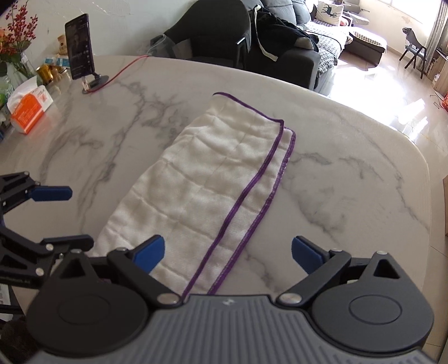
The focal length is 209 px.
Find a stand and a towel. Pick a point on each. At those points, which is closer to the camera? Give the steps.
Stand: at (99, 82), depth ≈ 42.0 cm
Towel: at (202, 182), depth ≈ 24.2 cm
Comparison: 24.2 < 42.0
Answer: towel
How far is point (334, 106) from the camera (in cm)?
31.8
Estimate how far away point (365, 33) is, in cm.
190.6
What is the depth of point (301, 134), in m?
0.283
